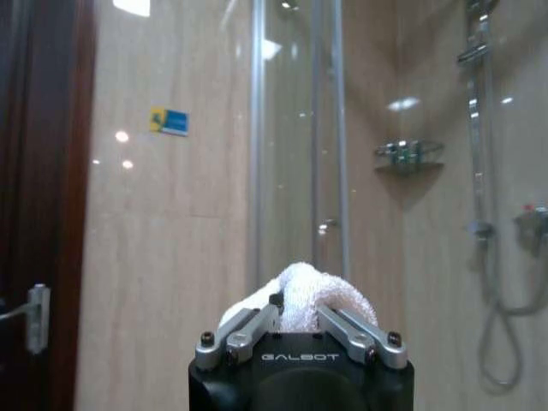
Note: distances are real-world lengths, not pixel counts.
> Could you work out the distance between the spot at x=468, y=38 and the spot at x=273, y=44?
approximately 81.3 centimetres
> Could you work out the distance between the spot at x=105, y=20 and the spot at x=30, y=335?
approximately 74.3 centimetres
> Could you work out the distance between the spot at x=281, y=20 and the spot at x=62, y=333?
approximately 106.4 centimetres
